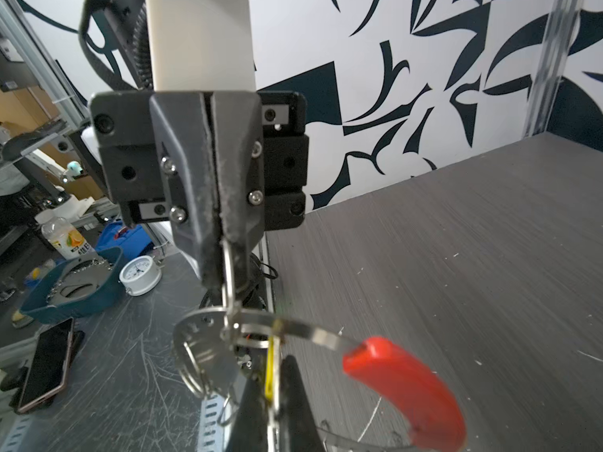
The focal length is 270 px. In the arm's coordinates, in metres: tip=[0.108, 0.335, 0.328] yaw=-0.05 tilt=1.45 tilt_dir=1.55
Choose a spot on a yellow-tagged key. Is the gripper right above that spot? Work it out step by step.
Yellow-tagged key: at (270, 371)
Going straight down, the gripper lands at: (268, 369)
Gap right in the image ≈ 0.004 m
Gap up in the image ≈ -0.007 m
Image right, in the arm's axes = (cos(yaw), sin(yaw)) = (cos(-0.05), sin(-0.05)) = (0.999, -0.050)
Image up, in the arm's axes = (-sin(yaw), cos(yaw)) = (0.050, 0.999)
Move = gap right × image right + gap up × image up = 0.004 × (0.999, -0.050) + (-0.007) × (0.050, 0.999) = (0.004, -0.007) m
Target = tip + move = (0.108, 0.335) + (0.004, -0.007) = (0.112, 0.328) m
Distance to move = √(0.004² + (-0.007)²) = 0.008 m
Lined up (within 0.02 m)? 0.008 < 0.02, so yes
